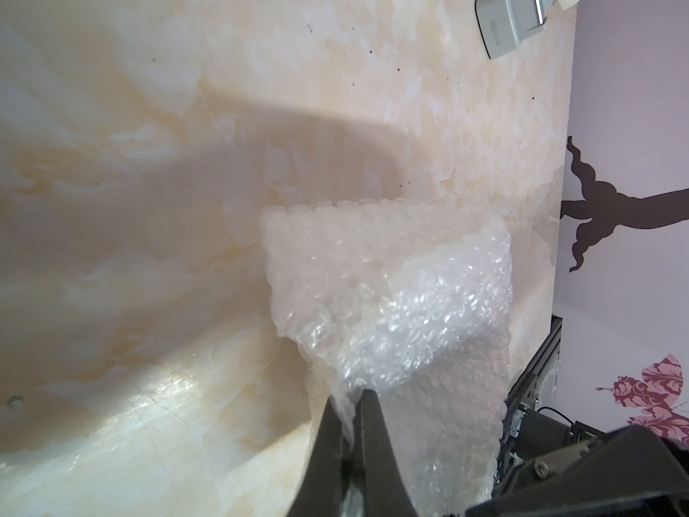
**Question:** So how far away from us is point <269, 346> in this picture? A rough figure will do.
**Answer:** In camera coordinates, point <269, 346> has a depth of 14 centimeters.

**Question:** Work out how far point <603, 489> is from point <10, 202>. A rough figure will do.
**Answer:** The distance of point <603, 489> from point <10, 202> is about 19 centimeters.

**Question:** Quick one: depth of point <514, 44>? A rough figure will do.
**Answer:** The z-distance from the camera to point <514, 44> is 25 centimeters.

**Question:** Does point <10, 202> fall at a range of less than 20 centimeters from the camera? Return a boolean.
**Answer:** True

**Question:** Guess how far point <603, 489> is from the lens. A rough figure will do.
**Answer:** Measured from the camera, point <603, 489> is 10 centimeters away.

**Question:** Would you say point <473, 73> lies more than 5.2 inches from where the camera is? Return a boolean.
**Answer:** True

